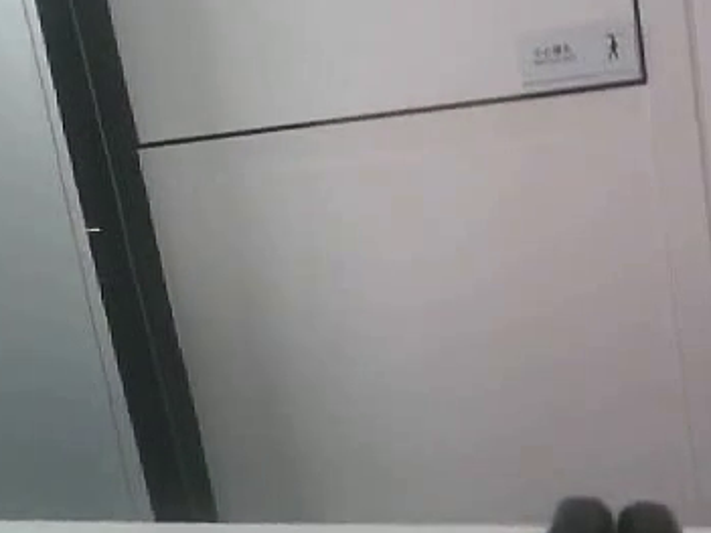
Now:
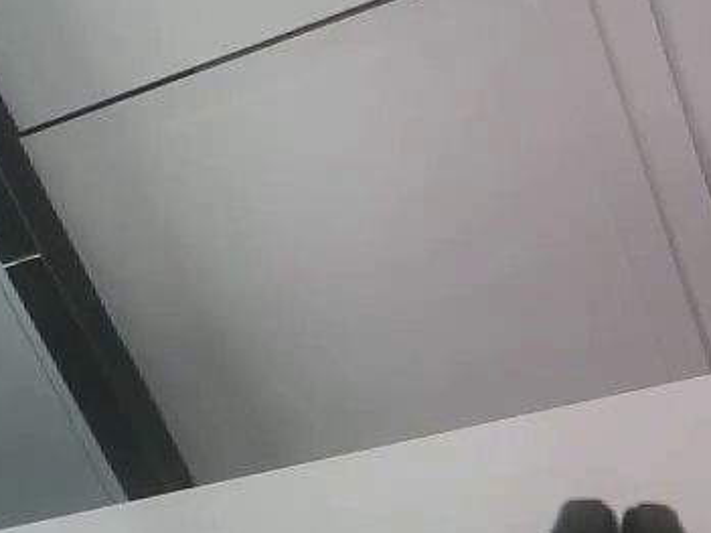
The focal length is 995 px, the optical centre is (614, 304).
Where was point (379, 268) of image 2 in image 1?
[442, 342]
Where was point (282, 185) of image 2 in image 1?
[370, 245]
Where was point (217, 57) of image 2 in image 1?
[340, 117]
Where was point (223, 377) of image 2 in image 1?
[267, 412]
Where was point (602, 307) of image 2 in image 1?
[647, 426]
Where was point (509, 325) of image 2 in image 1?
[553, 423]
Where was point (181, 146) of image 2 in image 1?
[285, 189]
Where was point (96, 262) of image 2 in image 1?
[176, 277]
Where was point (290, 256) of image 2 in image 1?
[361, 312]
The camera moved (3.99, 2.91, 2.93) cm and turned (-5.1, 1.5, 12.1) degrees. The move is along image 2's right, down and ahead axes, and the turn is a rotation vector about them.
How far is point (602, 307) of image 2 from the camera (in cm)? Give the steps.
Match in image 1: (647, 426)
Lens distortion: small
Without the rotation = (647, 426) rotated by (5.1, -1.5, -12.1) degrees = (636, 331)
Disparity in x = 636 - 602 = 34 px
Pixels from centre = 636 - 614 = 22 px
Depth = (focal length * move right - pixels from centre * move ahead) / disparity = (995 * 3.99 - 22 * 2.93) / 34 = (3970.05 - 64.46) / 34 = 3905.59 / 34 = 114.9 cm
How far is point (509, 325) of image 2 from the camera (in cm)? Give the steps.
Match in image 1: (553, 423)
Lens distortion: small
Without the rotation = (553, 423) rotated by (5.1, -1.5, -12.1) degrees = (544, 347)
Disparity in x = 544 - 509 = 35 px
Pixels from centre = 544 - 614 = -70 px
Depth = (focal length * move right - pixels from centre * move ahead) / disparity = (995 * 3.99 - (-70) * 2.93) / 35 = (3970.05 - (-205.1)) / 35 = 4175.15 / 35 = 119.3 cm
